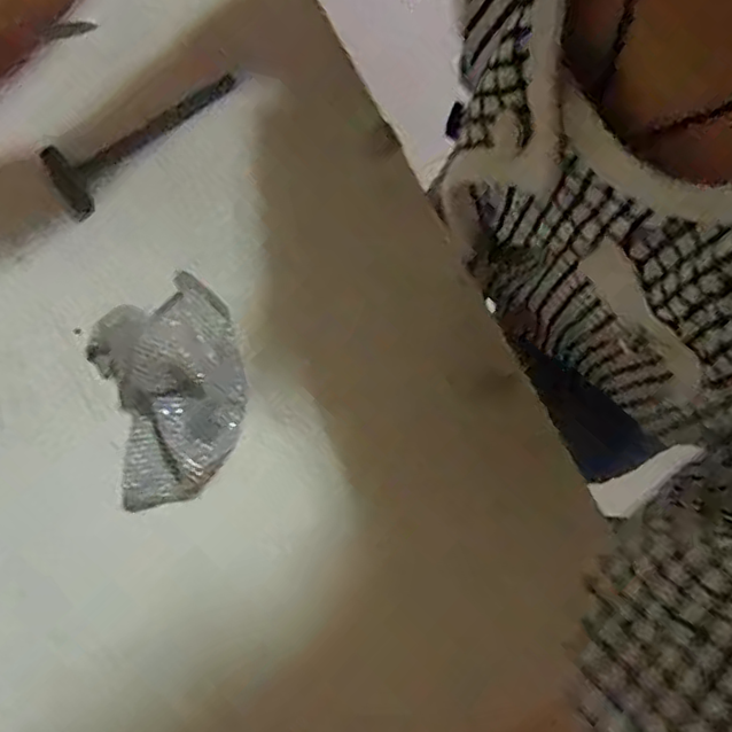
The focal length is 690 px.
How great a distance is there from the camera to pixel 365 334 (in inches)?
18.20

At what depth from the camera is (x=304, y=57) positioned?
18.67 inches

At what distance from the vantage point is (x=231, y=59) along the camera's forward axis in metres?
0.472

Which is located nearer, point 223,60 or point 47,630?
point 47,630

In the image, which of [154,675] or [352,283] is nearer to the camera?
[154,675]

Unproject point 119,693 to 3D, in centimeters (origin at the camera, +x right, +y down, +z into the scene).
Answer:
(-14.3, 19.0, 39.8)

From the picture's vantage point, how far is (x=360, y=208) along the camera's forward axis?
467mm

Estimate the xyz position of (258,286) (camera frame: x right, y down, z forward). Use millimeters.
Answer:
(-70, -52, 445)

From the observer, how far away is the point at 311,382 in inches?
17.96

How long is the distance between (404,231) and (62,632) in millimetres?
329

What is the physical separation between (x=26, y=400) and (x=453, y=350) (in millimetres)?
275

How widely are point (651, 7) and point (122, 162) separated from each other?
1.166 feet

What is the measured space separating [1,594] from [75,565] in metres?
0.045

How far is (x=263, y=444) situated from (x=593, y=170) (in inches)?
11.07

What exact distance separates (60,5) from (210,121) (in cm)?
12.2

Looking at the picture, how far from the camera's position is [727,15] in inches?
7.32

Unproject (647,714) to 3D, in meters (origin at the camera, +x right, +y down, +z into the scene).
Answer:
(0.091, 0.113, 0.222)

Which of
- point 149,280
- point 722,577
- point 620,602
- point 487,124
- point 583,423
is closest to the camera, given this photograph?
point 722,577

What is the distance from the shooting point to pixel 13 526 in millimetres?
416

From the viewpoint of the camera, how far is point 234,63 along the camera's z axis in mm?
472

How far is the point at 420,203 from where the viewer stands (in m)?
0.473

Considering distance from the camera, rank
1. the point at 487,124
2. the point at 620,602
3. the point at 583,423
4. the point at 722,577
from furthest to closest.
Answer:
the point at 583,423 → the point at 487,124 → the point at 620,602 → the point at 722,577

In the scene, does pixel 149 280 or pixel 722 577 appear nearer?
pixel 722 577
